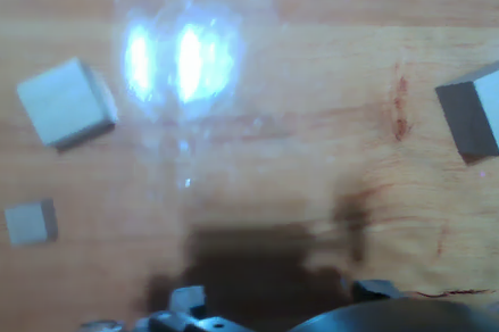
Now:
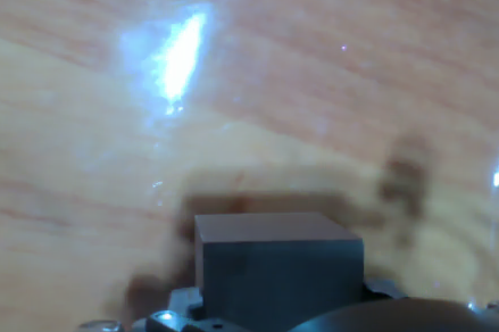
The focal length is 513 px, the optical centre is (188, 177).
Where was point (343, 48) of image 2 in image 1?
out of view
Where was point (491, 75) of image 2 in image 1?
out of view
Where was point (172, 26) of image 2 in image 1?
out of view
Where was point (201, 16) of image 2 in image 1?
out of view
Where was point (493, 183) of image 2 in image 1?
out of view
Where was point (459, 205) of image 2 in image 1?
out of view
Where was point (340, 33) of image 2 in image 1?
out of view
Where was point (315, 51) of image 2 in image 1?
out of view
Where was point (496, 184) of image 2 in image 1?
out of view
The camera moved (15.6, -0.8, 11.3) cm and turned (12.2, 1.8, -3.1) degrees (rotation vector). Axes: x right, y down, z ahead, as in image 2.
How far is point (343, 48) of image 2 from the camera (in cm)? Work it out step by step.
Same point in image 1: out of view, so can't triangulate
Depth ~ 28.5 cm
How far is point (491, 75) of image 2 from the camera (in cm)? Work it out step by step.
Same point in image 1: out of view, so can't triangulate
Depth ~ 28.7 cm
